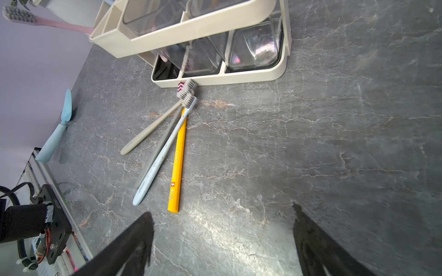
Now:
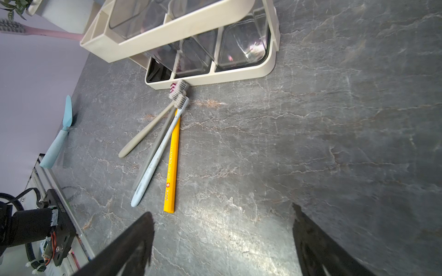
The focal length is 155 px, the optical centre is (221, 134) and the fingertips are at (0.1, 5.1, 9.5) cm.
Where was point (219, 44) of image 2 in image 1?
[230, 45]
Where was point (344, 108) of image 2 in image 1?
[355, 115]
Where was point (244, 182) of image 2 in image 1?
[252, 184]
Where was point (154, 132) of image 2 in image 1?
[158, 131]
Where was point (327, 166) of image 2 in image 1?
[337, 171]
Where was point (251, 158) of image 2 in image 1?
[259, 160]
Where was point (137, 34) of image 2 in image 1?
[150, 31]
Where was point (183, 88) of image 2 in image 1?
[191, 87]
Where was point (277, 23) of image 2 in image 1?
[289, 28]
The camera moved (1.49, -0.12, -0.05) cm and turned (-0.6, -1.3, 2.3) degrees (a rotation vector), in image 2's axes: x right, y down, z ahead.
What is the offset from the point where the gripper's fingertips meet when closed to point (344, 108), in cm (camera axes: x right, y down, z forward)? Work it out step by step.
Match in image 1: (355, 115)
Lens distortion: small
With the camera's turn undone = (355, 115) rotated by (0.6, 1.3, -2.3) degrees = (361, 107)
Shift in x = 361 - 344 = 17 px
Pixels from centre = 361 - 221 = 140 px
Depth = (focal length × move right - pixels from centre × move ahead) / shift = (155 × 1.49 - 140 × (-0.05)) / 17 = (230.95 - (-7)) / 17 = 237.95 / 17 = 14.0 cm
Right of the camera ≈ 11.1 cm
Down from the camera ≈ -2.1 cm
From the fingertips = (right, down, depth) - fingertips = (11.1, -2.1, 14.0) - (0.1, 5.1, 9.5) = (11.0, -7.2, 4.5) cm
Would the fingertips close on that exact spot? no
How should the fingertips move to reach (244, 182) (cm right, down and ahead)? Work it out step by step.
Match in image 1: (252, 184)
Lens distortion: small
With the camera's turn undone = (252, 184) rotated by (0.6, 1.3, -2.3) degrees = (258, 181)
Shift in x = 258 - 244 = 14 px
Pixels from centre = 258 - 221 = 37 px
Depth = (focal length × move right - pixels from centre × move ahead) / shift = (155 × 1.49 - 37 × (-0.05)) / 14 = (230.95 - (-1.85)) / 14 = 232.8 / 14 = 16.6 cm
Right of the camera ≈ 2.4 cm
Down from the camera ≈ 4.9 cm
From the fingertips = (right, down, depth) - fingertips = (2.4, 4.9, 16.6) - (0.1, 5.1, 9.5) = (2.3, -0.2, 7.1) cm
Would the fingertips close on that exact spot? no
